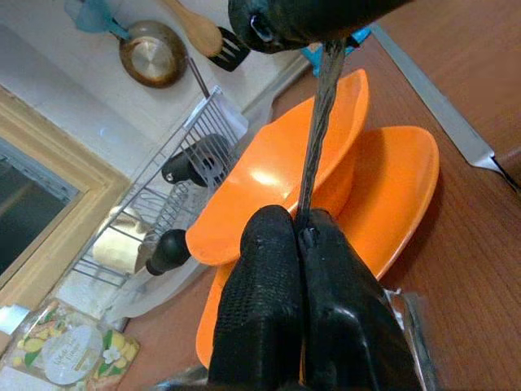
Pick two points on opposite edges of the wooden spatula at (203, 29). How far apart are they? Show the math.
Physical size ≈ 6.0 cm
Edges: (192, 45), (210, 20)
Apparent size = √((210 − 192)² + (45 − 20)²) = 31 px
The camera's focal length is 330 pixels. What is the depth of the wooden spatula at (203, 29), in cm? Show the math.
Depth = focal length × physical size / apparent size = 330 × 6.0 / 31 = 63.9 cm
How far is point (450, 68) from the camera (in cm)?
28.7
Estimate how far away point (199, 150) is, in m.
0.542
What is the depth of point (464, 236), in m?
0.172
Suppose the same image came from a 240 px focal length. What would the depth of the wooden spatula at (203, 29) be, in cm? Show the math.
Depth = focal length × physical size / apparent size = 240 × 6.0 / 31 = 46.5 cm
